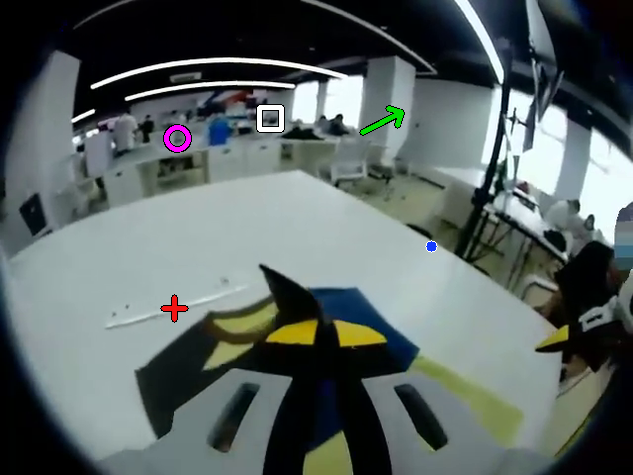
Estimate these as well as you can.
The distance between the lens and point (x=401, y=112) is 11.4 feet.
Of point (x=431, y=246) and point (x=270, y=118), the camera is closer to point (x=431, y=246).
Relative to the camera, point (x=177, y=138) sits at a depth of 5.1 feet.
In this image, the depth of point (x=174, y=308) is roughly 0.8 feet.
